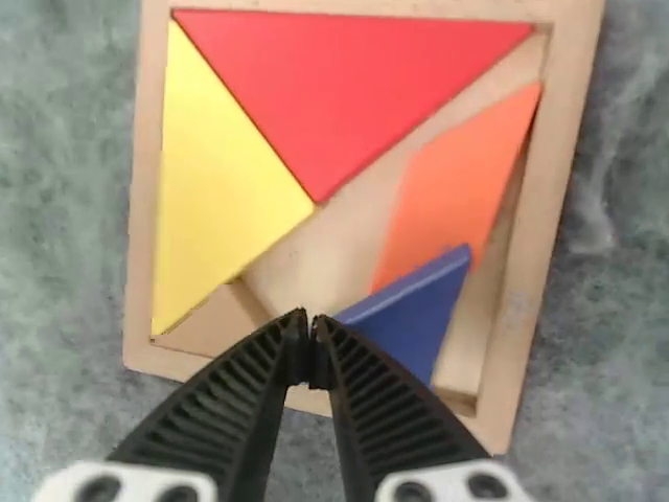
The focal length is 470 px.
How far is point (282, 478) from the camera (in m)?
0.158
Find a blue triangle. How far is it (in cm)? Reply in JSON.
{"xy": [413, 307], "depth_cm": 12.0}
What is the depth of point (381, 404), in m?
0.094
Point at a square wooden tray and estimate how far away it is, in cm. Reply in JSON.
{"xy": [543, 208], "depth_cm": 11.8}
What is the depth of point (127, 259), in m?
0.161
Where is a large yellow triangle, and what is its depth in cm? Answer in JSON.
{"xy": [214, 200], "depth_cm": 13.9}
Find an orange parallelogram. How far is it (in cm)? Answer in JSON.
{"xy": [461, 182], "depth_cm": 12.1}
